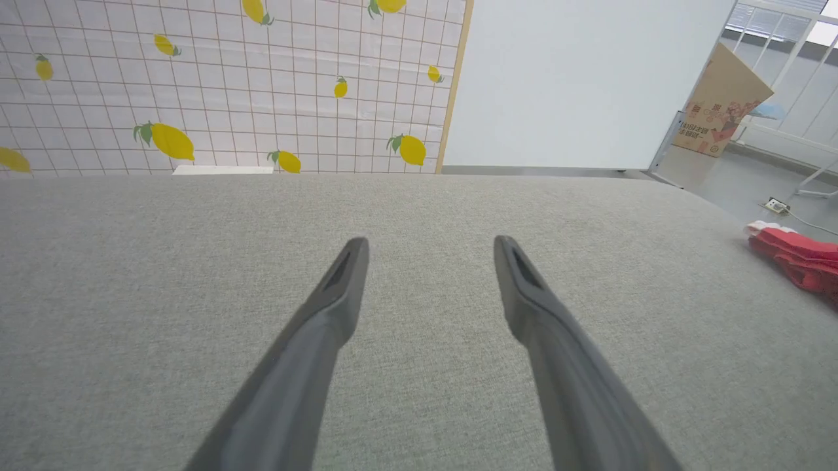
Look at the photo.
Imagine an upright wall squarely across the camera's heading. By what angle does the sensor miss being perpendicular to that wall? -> 55 deg
